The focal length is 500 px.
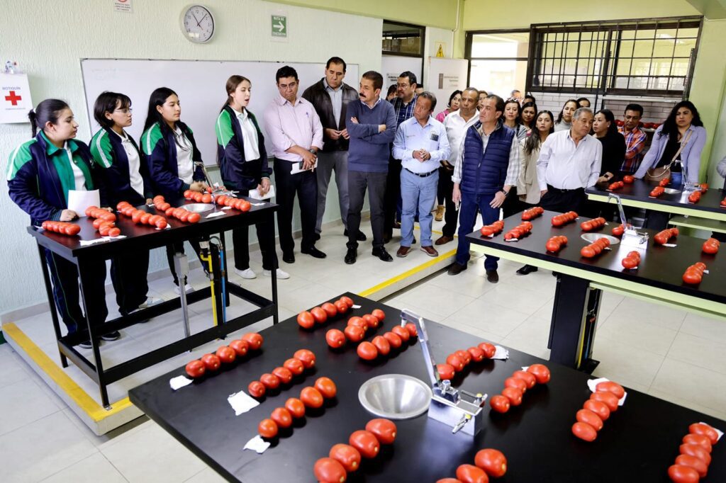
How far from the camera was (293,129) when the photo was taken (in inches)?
172

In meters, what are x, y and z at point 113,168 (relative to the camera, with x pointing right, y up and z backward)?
(-1.56, 0.45, -3.12)

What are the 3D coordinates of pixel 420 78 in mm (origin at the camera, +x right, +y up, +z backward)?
(759, 2164, -6637)

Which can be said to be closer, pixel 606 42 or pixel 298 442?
pixel 298 442

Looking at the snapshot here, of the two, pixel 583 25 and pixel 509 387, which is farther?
pixel 583 25

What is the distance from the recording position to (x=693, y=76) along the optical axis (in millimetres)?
5434

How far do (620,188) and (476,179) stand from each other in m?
1.23

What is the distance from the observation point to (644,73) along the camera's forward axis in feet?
19.4

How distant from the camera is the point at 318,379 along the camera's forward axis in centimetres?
149

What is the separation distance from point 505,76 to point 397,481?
11.6 m

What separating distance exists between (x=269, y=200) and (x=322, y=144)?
81cm

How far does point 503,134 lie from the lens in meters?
3.99

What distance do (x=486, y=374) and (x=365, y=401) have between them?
422 mm

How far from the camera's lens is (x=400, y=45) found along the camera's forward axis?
6.29m

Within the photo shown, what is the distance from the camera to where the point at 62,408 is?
263cm

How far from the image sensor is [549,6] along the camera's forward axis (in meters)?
6.30

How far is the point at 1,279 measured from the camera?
3.38m

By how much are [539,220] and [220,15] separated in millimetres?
3055

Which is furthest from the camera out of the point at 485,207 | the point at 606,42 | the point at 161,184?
the point at 606,42

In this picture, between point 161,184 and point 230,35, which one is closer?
point 161,184

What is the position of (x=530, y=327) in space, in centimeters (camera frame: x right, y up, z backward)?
(121, -62, -361)

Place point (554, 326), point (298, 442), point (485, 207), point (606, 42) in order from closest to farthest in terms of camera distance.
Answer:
point (298, 442)
point (554, 326)
point (485, 207)
point (606, 42)

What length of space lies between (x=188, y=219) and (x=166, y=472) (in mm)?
1253
